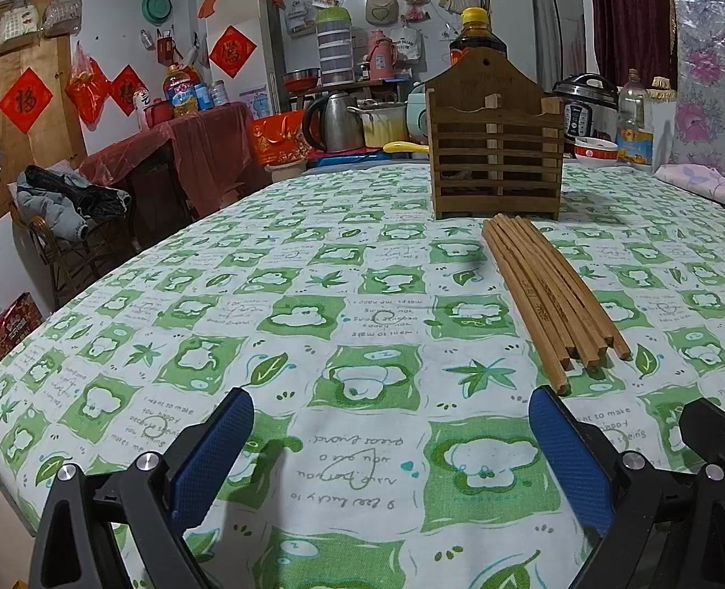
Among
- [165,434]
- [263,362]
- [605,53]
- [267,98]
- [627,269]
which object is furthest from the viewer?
[267,98]

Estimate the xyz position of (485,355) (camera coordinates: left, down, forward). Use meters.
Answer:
(-0.056, 0.029, 0.147)

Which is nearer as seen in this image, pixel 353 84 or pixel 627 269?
pixel 627 269

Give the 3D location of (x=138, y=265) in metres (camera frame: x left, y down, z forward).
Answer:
(0.258, -0.033, 0.323)

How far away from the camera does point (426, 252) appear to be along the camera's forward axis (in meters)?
0.257

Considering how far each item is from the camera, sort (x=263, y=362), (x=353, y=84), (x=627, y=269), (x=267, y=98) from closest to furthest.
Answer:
(x=263, y=362) < (x=627, y=269) < (x=353, y=84) < (x=267, y=98)

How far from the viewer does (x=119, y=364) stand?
0.530ft

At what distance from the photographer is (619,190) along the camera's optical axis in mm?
420

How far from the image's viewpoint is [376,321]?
0.182 metres

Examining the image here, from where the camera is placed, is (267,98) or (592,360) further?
(267,98)

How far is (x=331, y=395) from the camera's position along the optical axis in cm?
13.3

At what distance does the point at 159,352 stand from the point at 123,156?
1861 millimetres

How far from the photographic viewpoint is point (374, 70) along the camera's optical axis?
1.872 m

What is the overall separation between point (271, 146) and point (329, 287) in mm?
2083

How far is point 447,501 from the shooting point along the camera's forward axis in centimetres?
8.6

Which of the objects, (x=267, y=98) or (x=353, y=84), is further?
(x=267, y=98)

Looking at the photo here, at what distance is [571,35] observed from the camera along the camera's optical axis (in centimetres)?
123.8

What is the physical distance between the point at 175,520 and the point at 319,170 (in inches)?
34.89

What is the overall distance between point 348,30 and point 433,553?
8.149ft

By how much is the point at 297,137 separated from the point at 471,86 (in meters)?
1.870

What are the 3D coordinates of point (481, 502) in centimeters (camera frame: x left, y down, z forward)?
(-3.5, 6.4, 8.4)

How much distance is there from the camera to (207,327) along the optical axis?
19.0 cm

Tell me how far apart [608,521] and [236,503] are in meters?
0.107
